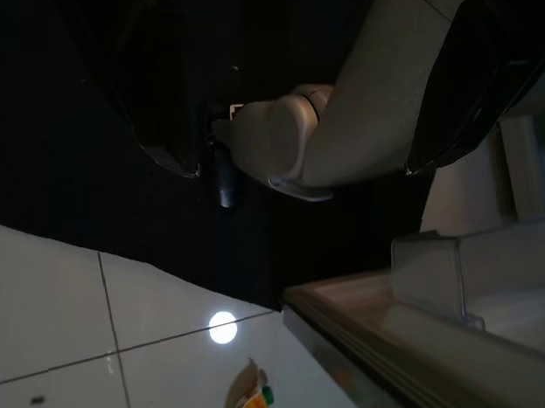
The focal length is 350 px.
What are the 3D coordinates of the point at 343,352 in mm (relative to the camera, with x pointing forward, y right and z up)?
(302, 63, -131)

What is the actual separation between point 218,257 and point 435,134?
0.567m

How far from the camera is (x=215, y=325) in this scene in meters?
0.636

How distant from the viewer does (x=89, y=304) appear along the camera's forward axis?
0.594 m

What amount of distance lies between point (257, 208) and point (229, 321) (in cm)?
21.6

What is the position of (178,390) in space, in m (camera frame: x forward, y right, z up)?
(0.620, -0.171, -0.338)

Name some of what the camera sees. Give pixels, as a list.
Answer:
- tiled floor [71,301]

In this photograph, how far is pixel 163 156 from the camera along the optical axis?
0.091m

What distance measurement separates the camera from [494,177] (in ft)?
2.647

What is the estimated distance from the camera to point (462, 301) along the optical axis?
238 mm

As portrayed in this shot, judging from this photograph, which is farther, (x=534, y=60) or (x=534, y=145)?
(x=534, y=145)

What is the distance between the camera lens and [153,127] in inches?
3.08

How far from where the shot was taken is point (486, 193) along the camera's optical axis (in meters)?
0.804

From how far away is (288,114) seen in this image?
0.963 feet

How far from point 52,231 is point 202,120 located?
0.318 metres

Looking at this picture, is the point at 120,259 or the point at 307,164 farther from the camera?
the point at 120,259

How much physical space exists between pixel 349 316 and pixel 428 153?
0.902 feet

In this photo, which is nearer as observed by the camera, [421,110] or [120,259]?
[421,110]
